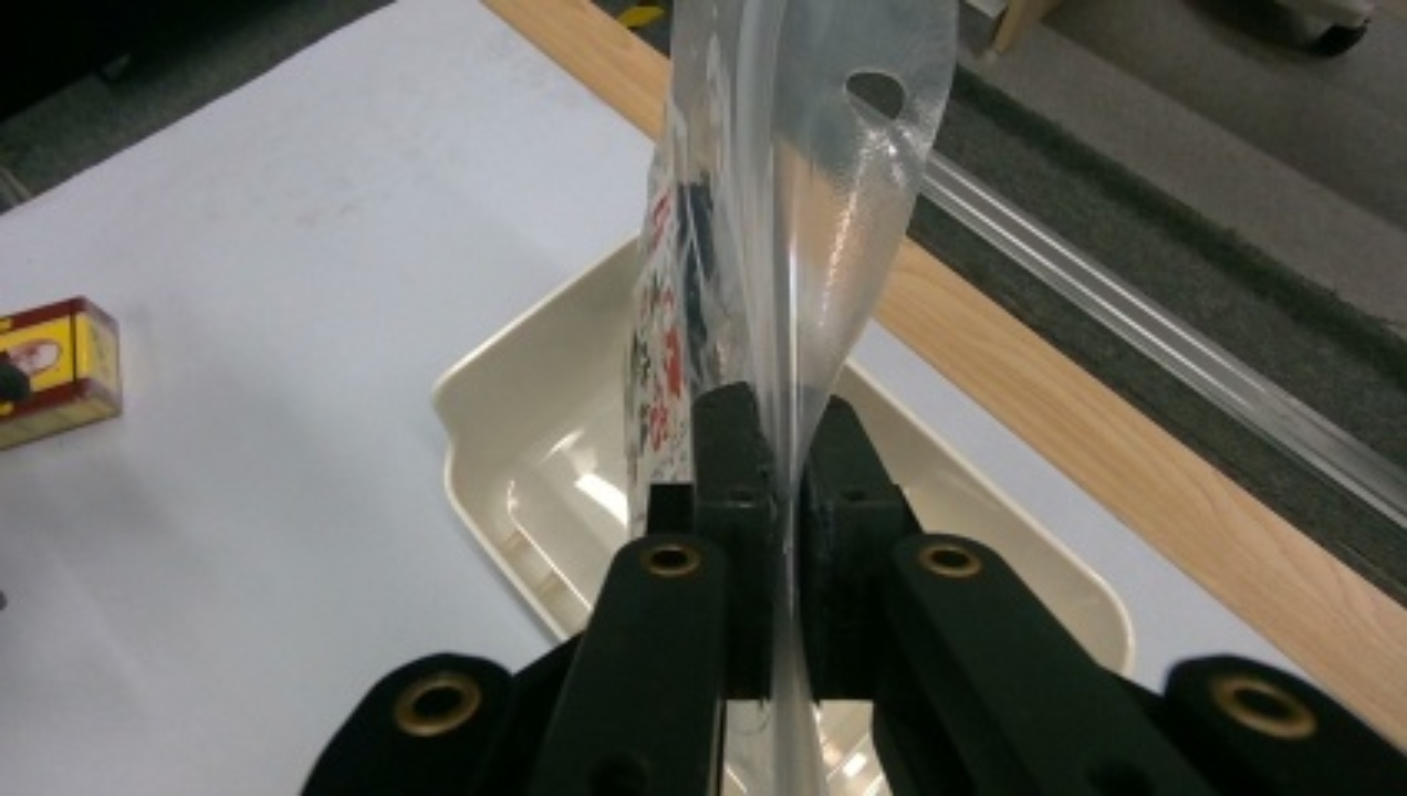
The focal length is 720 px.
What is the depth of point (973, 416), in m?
0.359
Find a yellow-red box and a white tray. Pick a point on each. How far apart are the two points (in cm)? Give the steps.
Yellow-red box: at (61, 373), depth ≈ 33.5 cm
White tray: at (529, 406), depth ≈ 31.3 cm
Difference across the image ≈ 22.6 cm
Depth difference = 33.5 - 31.3 = 2.2 cm
Total distance = √(difference across the image² + depth difference²) = √(22.6² + 2.2²) = 22.7 cm
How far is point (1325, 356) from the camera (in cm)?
106.8
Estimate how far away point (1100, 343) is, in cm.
108.5
